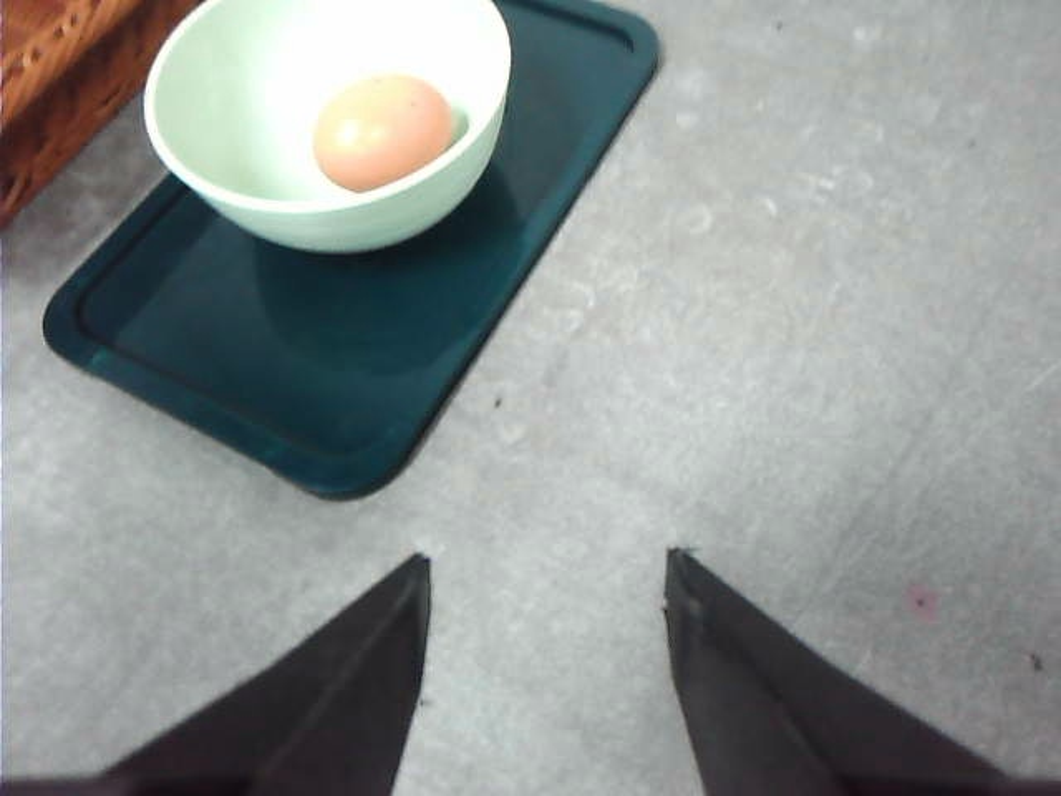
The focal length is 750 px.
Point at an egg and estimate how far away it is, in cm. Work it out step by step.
Position in the image: (385, 125)
Edges: (316, 161), (444, 97)
Size in pixels = √((444 − 316)² + (161 − 97)²) = 143 px
True size ≈ 5.7 cm
Distance from the camera = focal length × true size ÷ size in pixels = 750 × 5.7 ÷ 143 = 29.9 cm
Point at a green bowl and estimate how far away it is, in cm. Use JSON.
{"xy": [244, 75], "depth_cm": 30.2}
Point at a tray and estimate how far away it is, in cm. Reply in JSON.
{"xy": [319, 364], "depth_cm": 28.7}
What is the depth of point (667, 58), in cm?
35.9
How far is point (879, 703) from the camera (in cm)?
7.9
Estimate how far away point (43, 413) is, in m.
0.284
